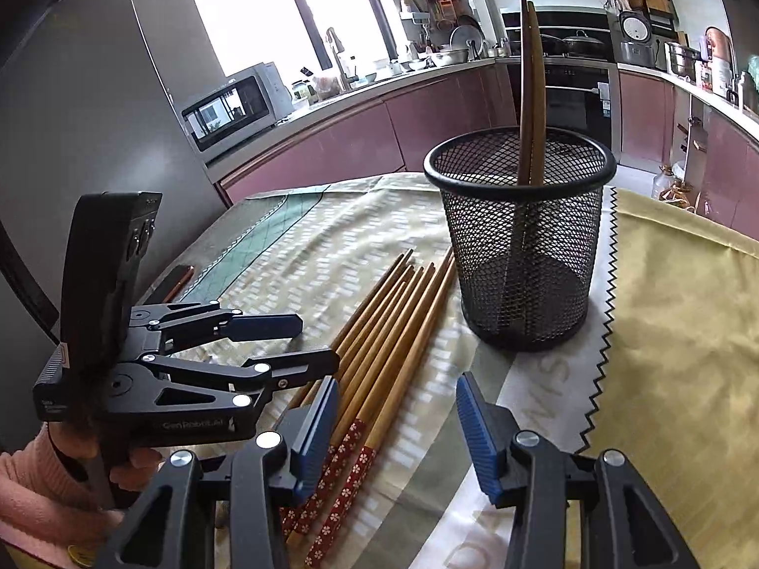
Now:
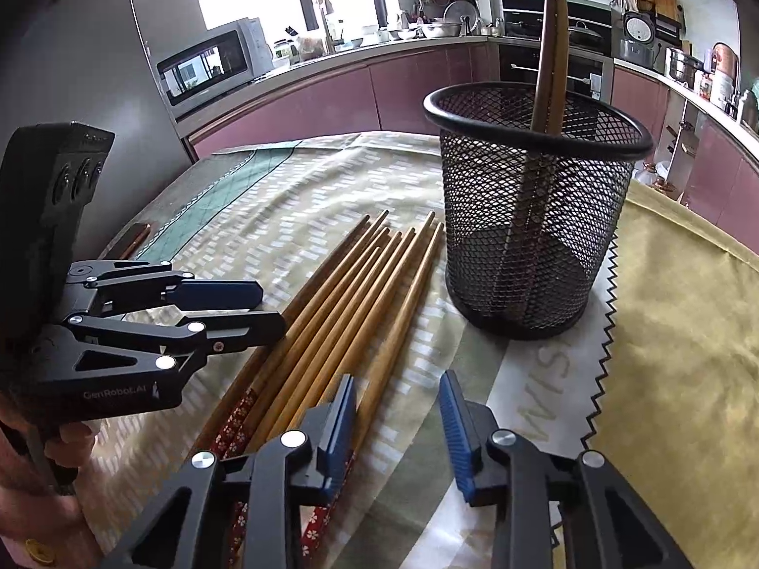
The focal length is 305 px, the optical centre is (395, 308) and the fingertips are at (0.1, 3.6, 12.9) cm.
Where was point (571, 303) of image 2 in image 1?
[567, 317]
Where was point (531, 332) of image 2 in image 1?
[535, 345]
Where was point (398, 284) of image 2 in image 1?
[422, 313]
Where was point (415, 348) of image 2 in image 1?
[434, 365]
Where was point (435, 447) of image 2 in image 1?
[455, 445]
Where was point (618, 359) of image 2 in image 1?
[614, 363]
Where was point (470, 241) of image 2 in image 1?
[476, 272]
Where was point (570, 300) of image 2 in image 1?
[566, 314]
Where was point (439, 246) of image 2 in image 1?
[454, 276]
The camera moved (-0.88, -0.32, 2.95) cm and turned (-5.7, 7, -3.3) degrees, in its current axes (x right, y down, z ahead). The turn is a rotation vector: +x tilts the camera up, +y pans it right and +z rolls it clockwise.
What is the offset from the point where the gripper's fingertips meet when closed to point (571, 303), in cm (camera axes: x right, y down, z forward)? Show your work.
In image 1: (567, 317)
Lens distortion: large, but it has little effect on this depth
Corrected for the turn = (567, 317) rotated by (5.7, -7, 3.3) degrees = (521, 295)
Disparity in x = 521 - 571 = -50 px
Pixels from centre = 521 - 395 = 126 px
Depth = (focal length · move right - pixels from centre · move ahead) / disparity = (305 · (-0.88) - 126 · 2.95) / (-50) = (-268.4 - 371.7) / (-50) = -640.1 / (-50) = 12.8 cm
Right of the camera ≈ 8.4 cm
Down from the camera ≈ -0.3 cm
Offset = (right, down, depth) - fingertips = (8.4, -0.3, 12.8) - (0.1, 3.6, 12.9) = (8.3, -3.9, -0.1) cm
Would the fingertips close on that exact spot? no
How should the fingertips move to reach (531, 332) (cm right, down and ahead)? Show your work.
In image 1: (535, 345)
Lens distortion: small
Corrected for the turn = (535, 345) rotated by (5.7, -7, 3.3) degrees = (490, 320)
Disparity in x = 490 - 531 = -41 px
Pixels from centre = 490 - 395 = 95 px
Depth = (focal length · move right - pixels from centre · move ahead) / disparity = (305 · (-0.88) - 95 · 2.95) / (-41) = (-268.4 - 280.25) / (-41) = -548.65 / (-41) = 13.4 cm
Right of the camera ≈ 6.5 cm
Down from the camera ≈ 1.1 cm
Offset = (right, down, depth) - fingertips = (6.5, 1.1, 13.4) - (0.1, 3.6, 12.9) = (6.4, -2.5, 0.5) cm
Would the fingertips close on that exact spot? no
